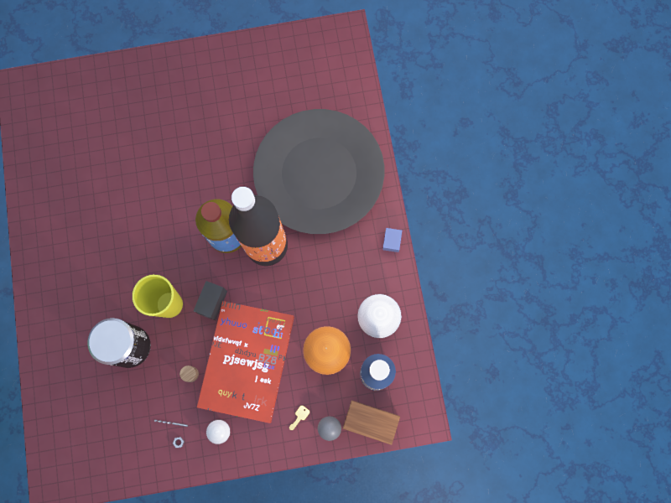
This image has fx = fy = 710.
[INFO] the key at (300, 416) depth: 1.2 metres
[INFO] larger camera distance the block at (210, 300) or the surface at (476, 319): the surface at (476, 319)
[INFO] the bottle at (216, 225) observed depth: 1.2 metres
